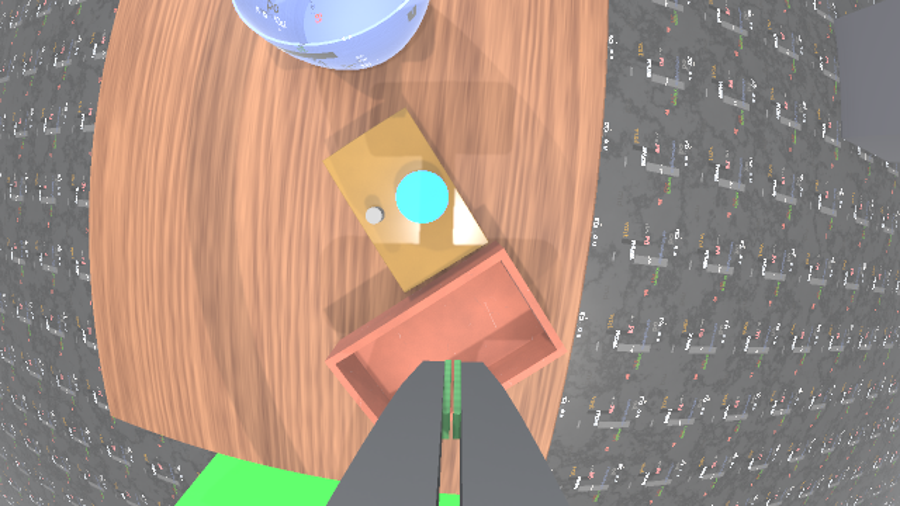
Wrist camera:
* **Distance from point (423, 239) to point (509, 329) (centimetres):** 11
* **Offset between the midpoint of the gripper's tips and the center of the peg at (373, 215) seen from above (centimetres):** 7
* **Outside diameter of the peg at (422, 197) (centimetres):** 4
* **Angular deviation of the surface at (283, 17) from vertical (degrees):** 13
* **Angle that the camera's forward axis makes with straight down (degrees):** 8
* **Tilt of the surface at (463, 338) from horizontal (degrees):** 0
